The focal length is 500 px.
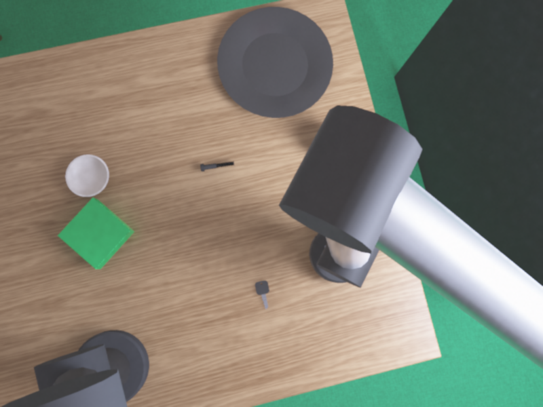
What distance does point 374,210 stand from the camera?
37.3 cm

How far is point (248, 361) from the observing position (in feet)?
3.09

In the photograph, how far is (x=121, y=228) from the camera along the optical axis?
3.044ft

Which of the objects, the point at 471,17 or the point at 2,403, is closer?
the point at 2,403

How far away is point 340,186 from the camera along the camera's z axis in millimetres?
367

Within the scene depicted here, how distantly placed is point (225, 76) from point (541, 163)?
68.1cm

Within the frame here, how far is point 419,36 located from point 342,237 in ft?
5.24

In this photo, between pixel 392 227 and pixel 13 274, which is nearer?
pixel 392 227

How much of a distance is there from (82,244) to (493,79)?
0.96 m

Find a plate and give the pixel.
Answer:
(275,62)

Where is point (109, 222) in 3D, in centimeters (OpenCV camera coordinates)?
(-29.9, 3.4, 92.9)

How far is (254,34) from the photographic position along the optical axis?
1014mm

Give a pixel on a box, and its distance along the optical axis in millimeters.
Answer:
[96,233], 925 millimeters

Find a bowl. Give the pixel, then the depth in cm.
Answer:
(87,176), 96.7 cm

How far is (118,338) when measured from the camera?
902 millimetres

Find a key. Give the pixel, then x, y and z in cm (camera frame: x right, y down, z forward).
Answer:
(263, 291), at (-1.6, 16.7, 95.5)

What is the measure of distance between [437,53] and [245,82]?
0.68m

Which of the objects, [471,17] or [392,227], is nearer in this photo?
[392,227]

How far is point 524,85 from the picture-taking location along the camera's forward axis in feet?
3.45

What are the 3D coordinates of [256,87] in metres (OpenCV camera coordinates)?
(-0.030, -0.232, 1.003)

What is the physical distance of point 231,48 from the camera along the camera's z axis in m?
1.00
